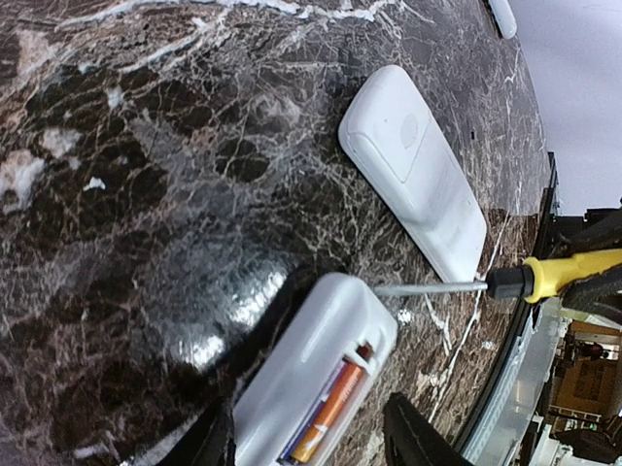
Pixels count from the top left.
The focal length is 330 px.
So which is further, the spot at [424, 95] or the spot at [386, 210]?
the spot at [424, 95]
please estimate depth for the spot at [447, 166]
16.1 centimetres
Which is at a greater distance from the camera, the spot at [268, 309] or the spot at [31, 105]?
the spot at [268, 309]
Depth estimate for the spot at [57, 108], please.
6.9 centimetres
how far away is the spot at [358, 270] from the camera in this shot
14.5 centimetres
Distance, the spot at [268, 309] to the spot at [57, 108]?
9.4 centimetres
